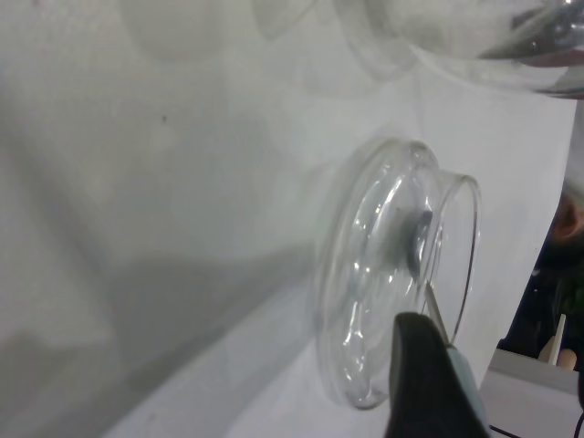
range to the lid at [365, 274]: 7.2 in.
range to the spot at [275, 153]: 4.8 in.
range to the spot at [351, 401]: 7.7 in.
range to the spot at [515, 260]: 20.1 in.
